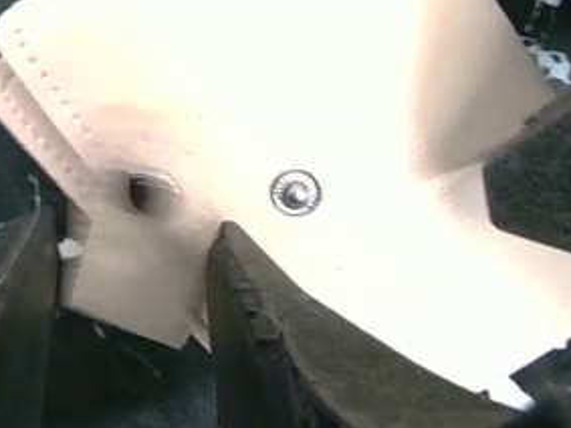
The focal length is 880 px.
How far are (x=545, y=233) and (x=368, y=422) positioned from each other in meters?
0.070

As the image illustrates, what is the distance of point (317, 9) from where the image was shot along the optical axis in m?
0.147

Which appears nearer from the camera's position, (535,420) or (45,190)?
(535,420)

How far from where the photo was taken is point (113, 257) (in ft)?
0.506

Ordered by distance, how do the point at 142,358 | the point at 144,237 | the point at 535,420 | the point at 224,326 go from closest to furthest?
the point at 535,420 → the point at 224,326 → the point at 144,237 → the point at 142,358

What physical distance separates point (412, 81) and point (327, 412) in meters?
0.093

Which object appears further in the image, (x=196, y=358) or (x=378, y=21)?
(x=196, y=358)

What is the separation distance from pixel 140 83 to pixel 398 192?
0.050m

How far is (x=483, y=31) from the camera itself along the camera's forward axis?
0.511ft

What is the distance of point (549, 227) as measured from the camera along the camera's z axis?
12.9 centimetres

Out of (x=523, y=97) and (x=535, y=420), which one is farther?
(x=523, y=97)

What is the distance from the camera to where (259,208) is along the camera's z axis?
15.5 cm

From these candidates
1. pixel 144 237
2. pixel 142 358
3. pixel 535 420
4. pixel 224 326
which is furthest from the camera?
pixel 142 358

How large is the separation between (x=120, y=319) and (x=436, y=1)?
80 millimetres

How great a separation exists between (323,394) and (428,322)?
9.3cm

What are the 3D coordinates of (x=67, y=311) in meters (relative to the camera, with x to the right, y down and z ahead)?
(-0.042, 0.019, 0.167)

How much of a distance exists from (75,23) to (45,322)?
0.171 ft

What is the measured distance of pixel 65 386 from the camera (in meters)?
0.172

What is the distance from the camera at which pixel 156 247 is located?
154mm

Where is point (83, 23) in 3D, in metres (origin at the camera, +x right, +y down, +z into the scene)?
(-0.033, -0.031, 0.138)

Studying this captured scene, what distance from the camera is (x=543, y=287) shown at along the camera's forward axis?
173mm

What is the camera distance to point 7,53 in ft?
0.452

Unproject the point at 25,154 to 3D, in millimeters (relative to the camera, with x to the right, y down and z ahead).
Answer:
(-48, -11, 155)
